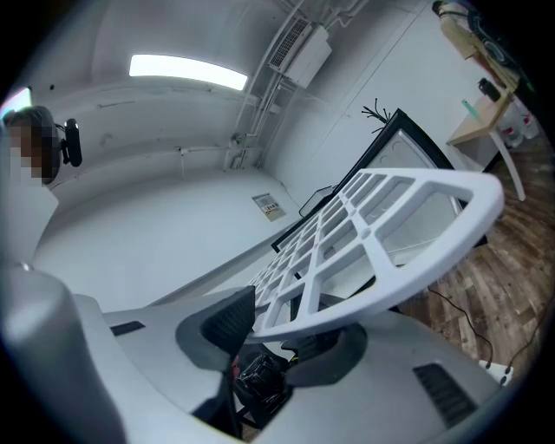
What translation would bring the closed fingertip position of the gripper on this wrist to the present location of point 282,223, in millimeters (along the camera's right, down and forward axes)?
(100, -17, 1948)

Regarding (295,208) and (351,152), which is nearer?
(351,152)

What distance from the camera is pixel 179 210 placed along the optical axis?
1.400 metres

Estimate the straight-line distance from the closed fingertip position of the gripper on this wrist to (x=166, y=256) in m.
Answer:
1.476

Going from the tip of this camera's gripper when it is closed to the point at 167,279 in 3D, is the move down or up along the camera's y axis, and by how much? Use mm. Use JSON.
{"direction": "down", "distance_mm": 490}

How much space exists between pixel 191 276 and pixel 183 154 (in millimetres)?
1470

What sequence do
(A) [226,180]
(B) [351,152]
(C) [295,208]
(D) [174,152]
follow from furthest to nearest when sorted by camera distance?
(C) [295,208]
(A) [226,180]
(B) [351,152]
(D) [174,152]

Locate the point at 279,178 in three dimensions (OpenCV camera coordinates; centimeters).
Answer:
(6.8, -87.4, 259.4)

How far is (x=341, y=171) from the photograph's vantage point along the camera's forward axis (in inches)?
72.16

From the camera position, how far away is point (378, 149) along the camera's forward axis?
0.919 feet

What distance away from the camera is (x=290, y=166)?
2.347m

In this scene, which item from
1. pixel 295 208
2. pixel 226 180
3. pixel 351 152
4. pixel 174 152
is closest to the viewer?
pixel 174 152

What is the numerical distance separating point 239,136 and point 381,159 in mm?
1884

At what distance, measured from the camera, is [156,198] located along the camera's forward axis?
131.3 cm

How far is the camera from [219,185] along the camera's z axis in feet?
6.351

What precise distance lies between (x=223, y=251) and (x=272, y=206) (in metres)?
1.107

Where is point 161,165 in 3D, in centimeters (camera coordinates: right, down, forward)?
(-157.5, -76.9, 137.8)

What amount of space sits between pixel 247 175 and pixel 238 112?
1105 millimetres

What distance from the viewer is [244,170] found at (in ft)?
8.004

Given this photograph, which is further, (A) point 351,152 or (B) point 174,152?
(A) point 351,152

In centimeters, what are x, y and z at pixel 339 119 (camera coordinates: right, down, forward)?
(92.9, -149.9, 153.0)

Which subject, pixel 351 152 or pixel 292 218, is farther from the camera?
pixel 292 218

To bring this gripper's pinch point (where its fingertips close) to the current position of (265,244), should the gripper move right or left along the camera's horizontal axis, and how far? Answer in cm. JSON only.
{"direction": "left", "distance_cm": 14.6}

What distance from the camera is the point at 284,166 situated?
2422 mm

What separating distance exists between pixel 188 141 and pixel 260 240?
5.721 ft

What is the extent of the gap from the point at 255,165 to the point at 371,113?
2.241 metres

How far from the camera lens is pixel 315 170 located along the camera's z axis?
208.7 centimetres
